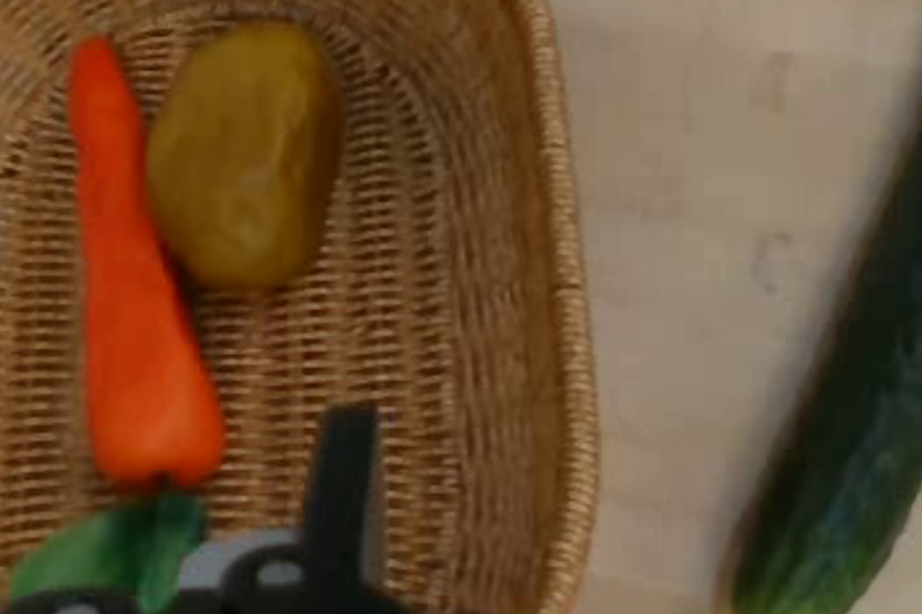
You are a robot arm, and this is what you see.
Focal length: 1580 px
Any idea how wide the yellow-brown potato is? Use inches. Answer: 2.4
What is the true length of the yellow-brown potato, not its size in pixels? Use inches. Answer: 3.5
